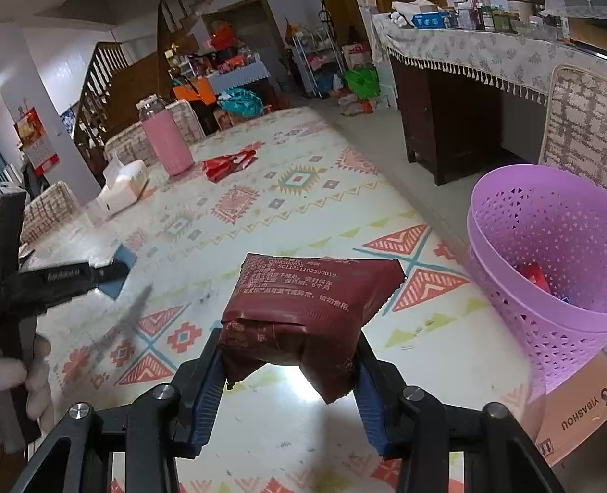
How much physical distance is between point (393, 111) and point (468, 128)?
149.4 centimetres

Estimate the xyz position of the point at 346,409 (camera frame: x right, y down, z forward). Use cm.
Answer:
(2.7, 9.9, 15.9)

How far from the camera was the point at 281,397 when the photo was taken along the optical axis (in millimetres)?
176

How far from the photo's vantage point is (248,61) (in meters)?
2.610

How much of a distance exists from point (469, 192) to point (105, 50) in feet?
18.044

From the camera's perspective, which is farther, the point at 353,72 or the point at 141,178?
the point at 353,72

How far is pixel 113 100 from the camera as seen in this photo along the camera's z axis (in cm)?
325.6

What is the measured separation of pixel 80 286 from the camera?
200 millimetres

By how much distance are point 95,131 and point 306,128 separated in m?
3.914

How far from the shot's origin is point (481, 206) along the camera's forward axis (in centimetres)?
25.7

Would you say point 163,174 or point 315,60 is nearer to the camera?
point 163,174

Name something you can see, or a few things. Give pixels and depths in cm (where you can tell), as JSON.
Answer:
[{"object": "cardboard box", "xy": [579, 408]}, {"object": "sideboard", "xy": [474, 86], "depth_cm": 119.7}, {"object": "dark red snack packet", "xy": [310, 307], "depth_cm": 9.4}, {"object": "purple perforated waste basket", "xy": [546, 312]}]

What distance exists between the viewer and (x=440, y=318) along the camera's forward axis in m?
0.187

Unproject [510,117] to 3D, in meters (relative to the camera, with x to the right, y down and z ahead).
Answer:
(1.198, -0.753, 1.270)

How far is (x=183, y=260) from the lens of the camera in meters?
0.331

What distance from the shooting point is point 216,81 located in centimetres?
253.2

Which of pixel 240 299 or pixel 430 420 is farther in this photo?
pixel 240 299

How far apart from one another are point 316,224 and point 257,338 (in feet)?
0.733
